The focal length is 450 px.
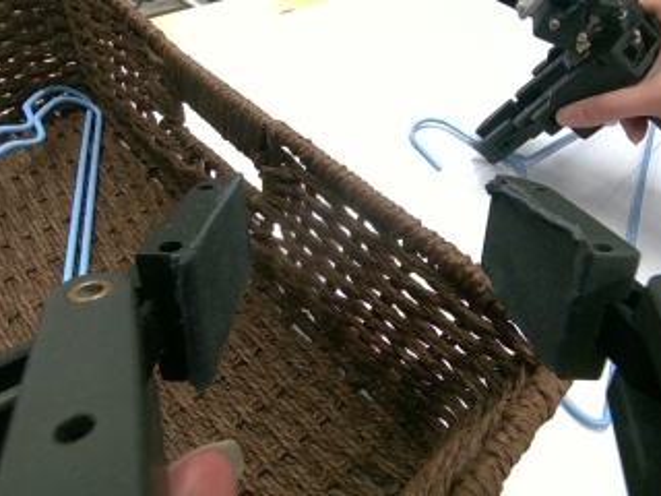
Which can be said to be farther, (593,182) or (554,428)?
(593,182)

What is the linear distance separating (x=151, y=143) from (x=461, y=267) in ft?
0.745

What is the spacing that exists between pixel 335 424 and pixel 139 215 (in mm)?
182

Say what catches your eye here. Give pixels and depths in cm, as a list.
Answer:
- basket (385,280): 18.5 cm

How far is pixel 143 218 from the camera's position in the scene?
293 mm

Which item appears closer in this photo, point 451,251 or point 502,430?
point 502,430

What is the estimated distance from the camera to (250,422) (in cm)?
22.0

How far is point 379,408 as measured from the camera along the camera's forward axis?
232 mm

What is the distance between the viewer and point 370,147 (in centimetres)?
37.5

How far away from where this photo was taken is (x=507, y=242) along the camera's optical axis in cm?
10.5

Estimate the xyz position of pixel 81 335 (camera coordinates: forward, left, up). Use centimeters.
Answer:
(6.5, 3.6, -1.3)

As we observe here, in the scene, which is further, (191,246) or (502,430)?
(502,430)

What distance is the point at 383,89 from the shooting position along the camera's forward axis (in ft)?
1.422

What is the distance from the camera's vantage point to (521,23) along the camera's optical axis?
567mm

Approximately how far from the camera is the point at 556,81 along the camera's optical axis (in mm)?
342

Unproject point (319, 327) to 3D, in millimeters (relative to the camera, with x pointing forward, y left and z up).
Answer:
(246, 6, -44)

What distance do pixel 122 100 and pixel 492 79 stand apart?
36.3 centimetres

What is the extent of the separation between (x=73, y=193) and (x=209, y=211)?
0.841 ft
